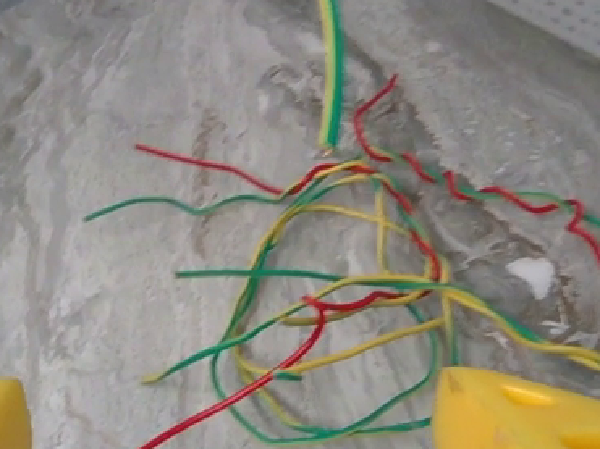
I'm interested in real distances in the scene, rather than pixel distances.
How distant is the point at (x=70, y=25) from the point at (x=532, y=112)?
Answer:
0.399 meters
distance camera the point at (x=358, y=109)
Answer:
0.391 meters
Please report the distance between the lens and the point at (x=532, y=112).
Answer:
0.361 meters
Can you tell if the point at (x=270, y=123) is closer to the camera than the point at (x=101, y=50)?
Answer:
Yes
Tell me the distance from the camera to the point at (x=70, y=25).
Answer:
0.541 meters
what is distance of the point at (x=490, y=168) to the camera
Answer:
0.342 meters
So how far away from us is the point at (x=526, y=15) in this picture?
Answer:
0.391 meters
